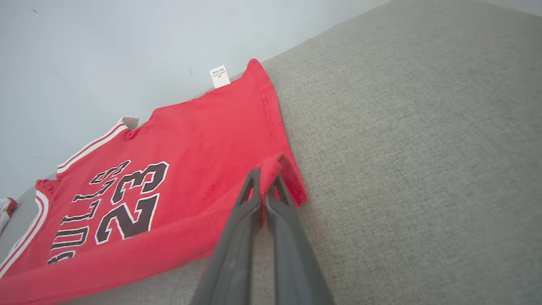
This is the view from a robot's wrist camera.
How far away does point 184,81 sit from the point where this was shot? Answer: about 50.2 centimetres
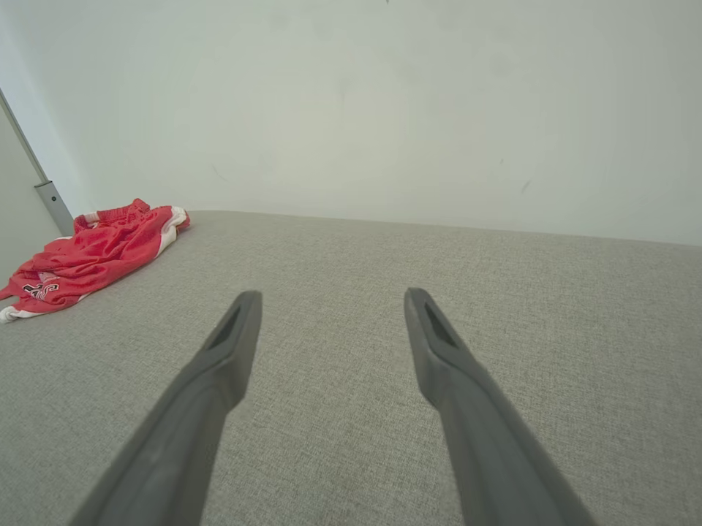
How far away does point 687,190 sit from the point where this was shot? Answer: about 42.0 centimetres
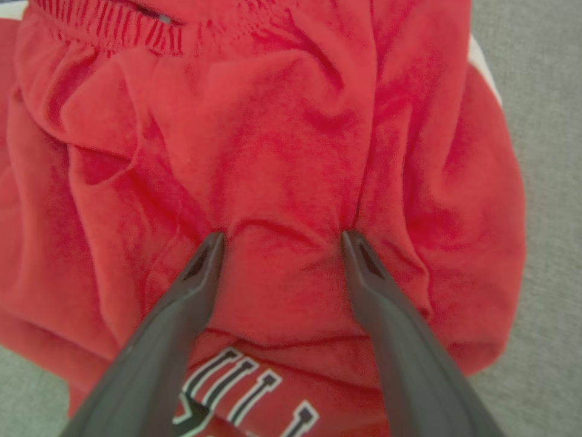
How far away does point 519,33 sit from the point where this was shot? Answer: about 10.8 centimetres
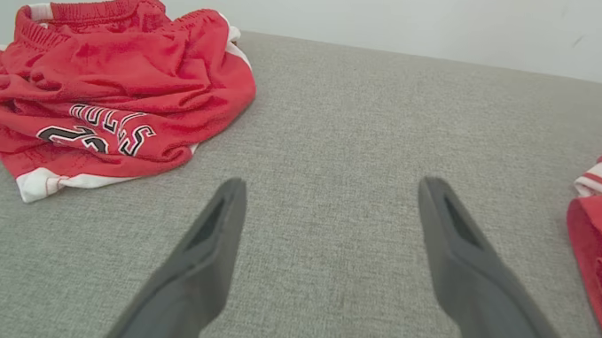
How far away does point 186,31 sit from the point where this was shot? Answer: about 34.8 centimetres
